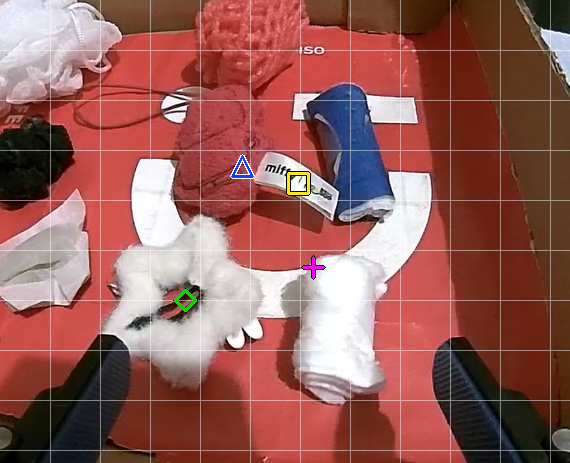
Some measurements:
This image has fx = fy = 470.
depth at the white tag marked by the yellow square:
17.7 cm
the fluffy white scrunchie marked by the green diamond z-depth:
17.1 cm
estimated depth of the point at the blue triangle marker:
17.9 cm
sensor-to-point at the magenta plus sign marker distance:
15.6 cm
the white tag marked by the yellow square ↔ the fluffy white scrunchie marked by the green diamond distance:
6.2 cm
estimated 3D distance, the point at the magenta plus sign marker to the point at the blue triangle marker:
5.1 cm
